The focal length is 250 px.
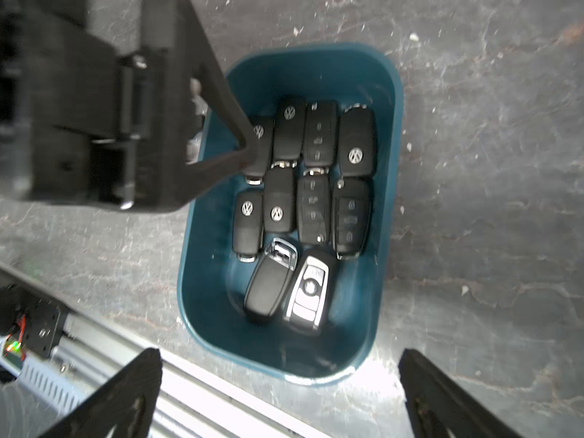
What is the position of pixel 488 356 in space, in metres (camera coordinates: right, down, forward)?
(0.158, 0.103, 0.204)

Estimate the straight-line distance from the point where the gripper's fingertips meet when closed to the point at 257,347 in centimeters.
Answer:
12.6

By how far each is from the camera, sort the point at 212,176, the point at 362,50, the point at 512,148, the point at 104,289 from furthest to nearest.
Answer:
the point at 104,289
the point at 512,148
the point at 362,50
the point at 212,176

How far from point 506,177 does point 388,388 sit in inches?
7.80

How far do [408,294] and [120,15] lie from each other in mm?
531

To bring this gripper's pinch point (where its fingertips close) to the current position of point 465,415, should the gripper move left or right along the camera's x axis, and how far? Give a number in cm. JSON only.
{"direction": "right", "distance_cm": 4.8}

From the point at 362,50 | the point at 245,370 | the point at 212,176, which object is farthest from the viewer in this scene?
the point at 245,370

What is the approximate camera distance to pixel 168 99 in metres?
0.077

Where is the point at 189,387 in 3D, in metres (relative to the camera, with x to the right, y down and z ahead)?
(-0.114, 0.175, 0.270)

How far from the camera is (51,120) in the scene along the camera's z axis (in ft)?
0.207

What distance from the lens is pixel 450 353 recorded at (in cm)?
21.0

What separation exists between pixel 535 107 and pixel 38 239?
626 mm

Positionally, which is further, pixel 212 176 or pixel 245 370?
pixel 245 370

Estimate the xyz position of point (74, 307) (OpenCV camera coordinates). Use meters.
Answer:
(-0.300, 0.114, 0.328)

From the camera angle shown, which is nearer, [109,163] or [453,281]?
[109,163]

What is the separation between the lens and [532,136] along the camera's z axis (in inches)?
8.39

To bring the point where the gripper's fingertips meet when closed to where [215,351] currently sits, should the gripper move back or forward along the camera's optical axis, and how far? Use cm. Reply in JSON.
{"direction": "forward", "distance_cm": 9.8}

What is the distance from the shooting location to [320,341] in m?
0.222

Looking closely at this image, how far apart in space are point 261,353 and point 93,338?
26.6 cm

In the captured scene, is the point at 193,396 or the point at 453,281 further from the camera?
the point at 193,396

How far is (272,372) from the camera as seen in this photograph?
179 mm

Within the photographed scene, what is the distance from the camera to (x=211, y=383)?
264 mm

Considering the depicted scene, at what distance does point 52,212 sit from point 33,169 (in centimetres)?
42.3

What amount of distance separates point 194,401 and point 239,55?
0.381 m

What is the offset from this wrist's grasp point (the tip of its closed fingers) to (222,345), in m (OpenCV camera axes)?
(-0.055, 0.046, 0.104)

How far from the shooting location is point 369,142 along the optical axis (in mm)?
228

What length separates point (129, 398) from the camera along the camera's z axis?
0.073m
